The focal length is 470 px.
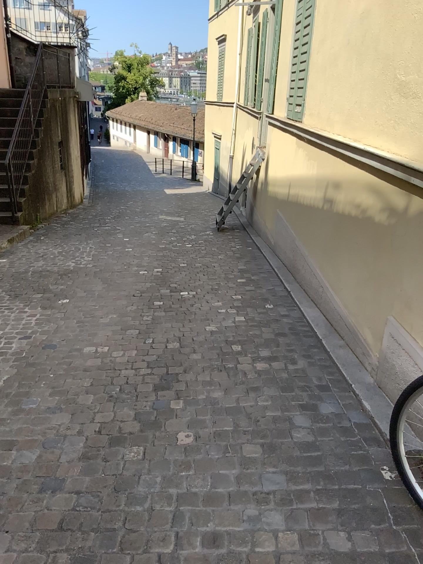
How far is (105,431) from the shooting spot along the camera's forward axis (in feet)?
7.87

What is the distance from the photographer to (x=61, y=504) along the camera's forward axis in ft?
6.33

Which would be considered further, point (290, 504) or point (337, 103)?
point (337, 103)

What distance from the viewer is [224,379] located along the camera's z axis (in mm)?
2947

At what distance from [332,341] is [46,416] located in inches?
79.3

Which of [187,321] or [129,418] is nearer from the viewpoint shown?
[129,418]

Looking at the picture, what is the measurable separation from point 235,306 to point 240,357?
109cm

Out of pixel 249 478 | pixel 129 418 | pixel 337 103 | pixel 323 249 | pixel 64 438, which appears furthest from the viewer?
pixel 323 249

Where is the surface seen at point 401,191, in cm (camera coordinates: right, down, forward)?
(106, -50, 265)

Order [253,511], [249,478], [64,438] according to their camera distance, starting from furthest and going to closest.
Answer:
[64,438]
[249,478]
[253,511]

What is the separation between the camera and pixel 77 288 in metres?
4.83

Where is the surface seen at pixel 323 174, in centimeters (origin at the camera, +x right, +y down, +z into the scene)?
(96, -91, 404)

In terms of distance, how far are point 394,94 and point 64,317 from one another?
301 centimetres

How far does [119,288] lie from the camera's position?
4836mm

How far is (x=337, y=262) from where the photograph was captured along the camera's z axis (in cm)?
363

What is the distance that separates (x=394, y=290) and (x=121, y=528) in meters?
1.84

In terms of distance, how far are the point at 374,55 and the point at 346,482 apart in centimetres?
251

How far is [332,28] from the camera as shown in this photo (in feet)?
12.1

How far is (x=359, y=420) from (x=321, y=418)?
19cm

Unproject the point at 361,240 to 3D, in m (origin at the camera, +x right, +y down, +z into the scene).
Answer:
(1.00, -0.27, 3.16)

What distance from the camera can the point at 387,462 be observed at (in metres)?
2.14

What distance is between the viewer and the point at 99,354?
331cm

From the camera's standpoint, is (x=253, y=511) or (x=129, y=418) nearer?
(x=253, y=511)
